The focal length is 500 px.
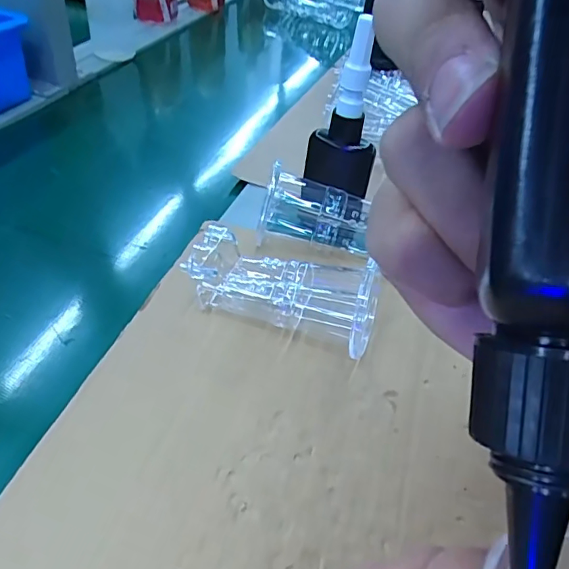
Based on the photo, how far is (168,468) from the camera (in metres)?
0.285

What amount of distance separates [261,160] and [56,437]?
582 mm

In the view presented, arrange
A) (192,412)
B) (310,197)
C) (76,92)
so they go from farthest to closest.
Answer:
(76,92)
(310,197)
(192,412)

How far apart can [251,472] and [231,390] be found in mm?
60

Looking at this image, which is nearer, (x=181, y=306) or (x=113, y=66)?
(x=181, y=306)

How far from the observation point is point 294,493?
0.927 feet

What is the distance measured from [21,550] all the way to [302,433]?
0.157 m

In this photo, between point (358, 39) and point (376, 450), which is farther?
point (358, 39)

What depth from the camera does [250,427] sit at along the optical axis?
31.1cm

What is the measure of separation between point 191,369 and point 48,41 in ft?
1.660

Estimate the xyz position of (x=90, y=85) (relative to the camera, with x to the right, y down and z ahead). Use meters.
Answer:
(-0.270, -0.277, 0.706)

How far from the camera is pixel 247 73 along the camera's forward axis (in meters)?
1.308

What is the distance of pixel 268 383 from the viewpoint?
34.0 cm

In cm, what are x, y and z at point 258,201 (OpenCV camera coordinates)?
(-2.6, -8.3, 50.7)

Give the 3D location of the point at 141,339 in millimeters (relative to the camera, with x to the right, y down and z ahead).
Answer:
(-100, 38, 354)

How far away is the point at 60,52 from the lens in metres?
0.640

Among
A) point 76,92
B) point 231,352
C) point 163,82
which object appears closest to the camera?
point 231,352

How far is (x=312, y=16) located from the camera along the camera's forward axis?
0.974 meters

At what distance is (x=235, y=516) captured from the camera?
0.883 ft

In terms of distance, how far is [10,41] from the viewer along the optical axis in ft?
1.863

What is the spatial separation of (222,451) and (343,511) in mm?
77

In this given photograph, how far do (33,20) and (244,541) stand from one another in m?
0.620

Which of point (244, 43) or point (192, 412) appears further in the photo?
point (244, 43)
